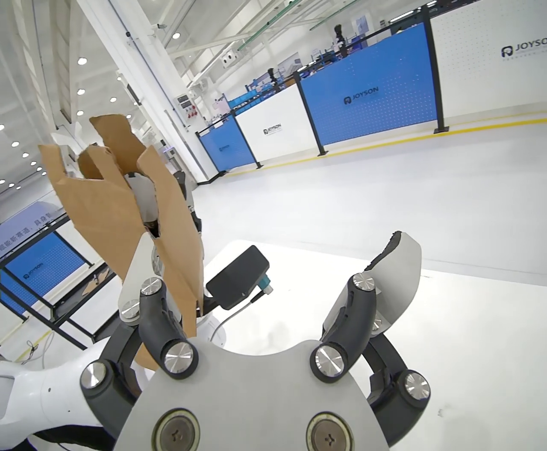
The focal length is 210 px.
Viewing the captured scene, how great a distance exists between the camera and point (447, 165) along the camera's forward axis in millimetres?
1637

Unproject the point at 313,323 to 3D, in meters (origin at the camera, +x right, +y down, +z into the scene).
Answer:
(0.108, 0.204, 0.423)

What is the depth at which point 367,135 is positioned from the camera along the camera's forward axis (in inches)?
108.12

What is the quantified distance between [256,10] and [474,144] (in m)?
5.675

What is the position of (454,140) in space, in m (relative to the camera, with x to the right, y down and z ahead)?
(1.912, -0.823, 1.854)

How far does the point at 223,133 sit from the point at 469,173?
12.159ft

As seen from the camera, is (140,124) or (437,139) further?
(140,124)

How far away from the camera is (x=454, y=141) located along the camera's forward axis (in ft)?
6.069

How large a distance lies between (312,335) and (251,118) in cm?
368.9

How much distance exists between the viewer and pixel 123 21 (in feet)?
9.904

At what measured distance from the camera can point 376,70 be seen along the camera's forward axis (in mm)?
2148

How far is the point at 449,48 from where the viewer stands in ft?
5.499

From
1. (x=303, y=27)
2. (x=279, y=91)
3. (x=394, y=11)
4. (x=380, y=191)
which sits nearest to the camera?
(x=380, y=191)

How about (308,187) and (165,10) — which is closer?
(308,187)

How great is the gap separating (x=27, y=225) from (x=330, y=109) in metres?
6.620

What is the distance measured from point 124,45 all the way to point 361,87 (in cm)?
368.2

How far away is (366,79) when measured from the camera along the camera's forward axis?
88.60 inches

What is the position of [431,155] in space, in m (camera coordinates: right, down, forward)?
(1.635, -0.655, 1.843)

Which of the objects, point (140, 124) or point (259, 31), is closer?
point (259, 31)

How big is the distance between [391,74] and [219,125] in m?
2.910

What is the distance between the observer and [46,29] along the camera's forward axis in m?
3.272

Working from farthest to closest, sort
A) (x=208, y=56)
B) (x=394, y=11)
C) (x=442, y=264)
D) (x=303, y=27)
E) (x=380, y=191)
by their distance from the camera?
(x=208, y=56), (x=303, y=27), (x=394, y=11), (x=380, y=191), (x=442, y=264)

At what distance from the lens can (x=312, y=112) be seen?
9.377 feet
